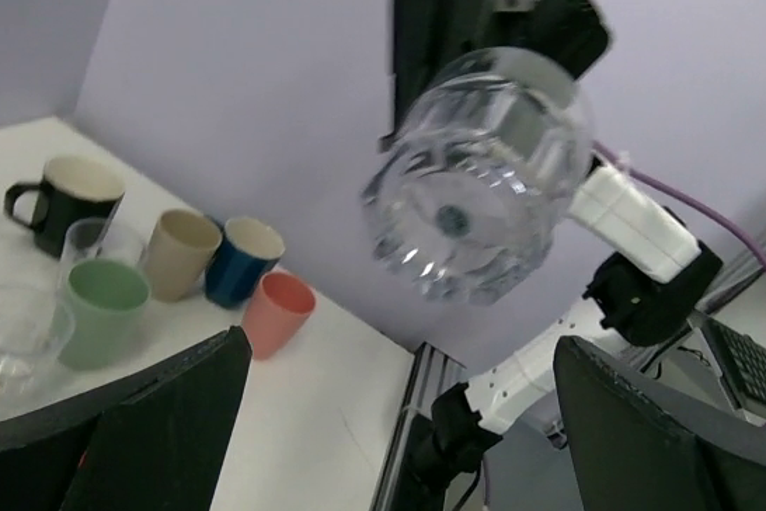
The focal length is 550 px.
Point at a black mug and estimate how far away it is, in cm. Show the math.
Position in the image: (63, 200)
Opposite edges: (26, 226), (108, 167)
Size in pixels = sqrt((108 - 26)^2 + (226 - 167)^2) = 101 px
True size ≈ 11.2 cm
Depth = focal length * true size / size in pixels = 550 * 11.2 / 101 = 61.0 cm
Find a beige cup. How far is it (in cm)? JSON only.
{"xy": [184, 250], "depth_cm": 65.6}
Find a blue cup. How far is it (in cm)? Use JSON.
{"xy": [244, 259], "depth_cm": 71.0}
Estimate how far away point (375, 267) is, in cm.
94.8
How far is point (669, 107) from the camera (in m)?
0.79
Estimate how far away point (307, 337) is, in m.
0.83
